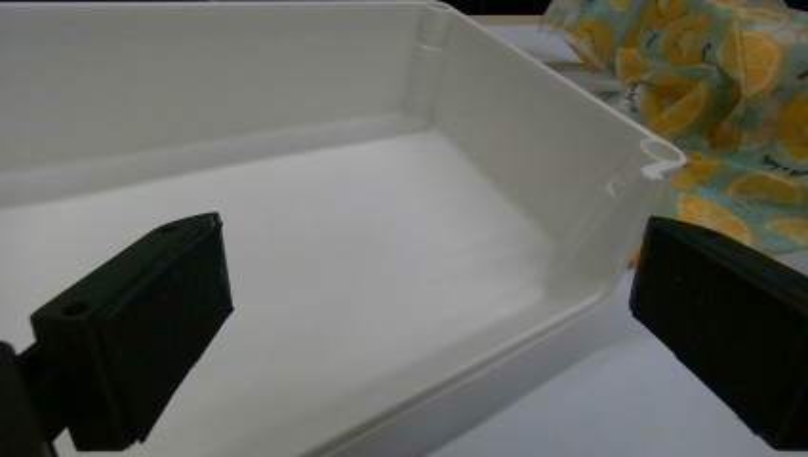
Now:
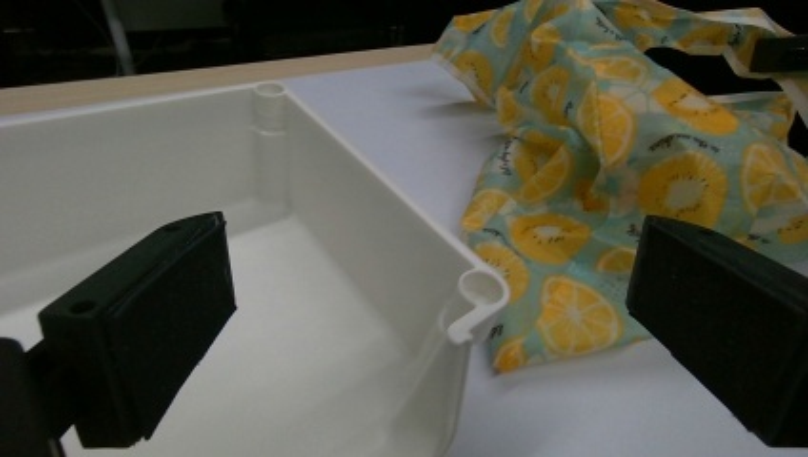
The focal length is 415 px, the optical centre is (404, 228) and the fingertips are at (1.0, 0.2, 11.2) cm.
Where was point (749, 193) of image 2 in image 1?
out of view
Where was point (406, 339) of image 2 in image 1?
[551, 228]
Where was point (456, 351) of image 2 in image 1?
[648, 187]
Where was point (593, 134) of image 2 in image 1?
[735, 68]
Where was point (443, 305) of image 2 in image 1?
[609, 178]
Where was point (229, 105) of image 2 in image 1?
[396, 18]
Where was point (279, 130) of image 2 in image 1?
[438, 46]
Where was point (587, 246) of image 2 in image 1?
[718, 171]
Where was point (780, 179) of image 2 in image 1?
out of view
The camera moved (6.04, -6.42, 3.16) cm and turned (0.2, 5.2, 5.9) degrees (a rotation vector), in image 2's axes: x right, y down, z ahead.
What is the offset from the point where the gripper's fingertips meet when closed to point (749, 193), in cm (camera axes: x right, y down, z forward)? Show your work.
Match in image 1: out of view, so can't triangulate
Estimated depth ≈ 21.9 cm
Right of the camera ≈ 18.4 cm
Down from the camera ≈ -1.9 cm
Offset = (right, down, depth) - fingertips = (18.4, -1.9, 21.9) - (1.0, 0.2, 11.2) = (17.4, -2.1, 10.7) cm
Between the fingers? no
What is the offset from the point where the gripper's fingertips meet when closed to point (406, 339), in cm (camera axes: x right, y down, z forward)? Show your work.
Match in image 1: (551, 228)
Lens distortion: small
Without the rotation = (551, 228) rotated by (-0.2, -5.2, -5.9) degrees = (509, 217)
Disparity in y = 217 - 339 = -122 px
Pixels from centre = 217 - 228 = -11 px
Depth = (focal length * move down - pixels from centre * move ahead) / disparity = (415 * (-6.42) - (-11) * 3.16) / (-122) = (-2664.3 - (-34.76)) / (-122) = -2629.54 / (-122) = 21.6 cm
Right of the camera = (x - centre x) * depth / focal length = (406 - 404) * 21.6 / 415 = 0.1 cm
Down from the camera = (y - centre y) * depth / focal length = (339 - 228) * 21.6 / 415 = 5.8 cm
Offset = (right, down, depth) - fingertips = (0.1, 5.8, 21.6) - (1.0, 0.2, 11.2) = (-0.9, 5.6, 10.4) cm
Between the fingers? no
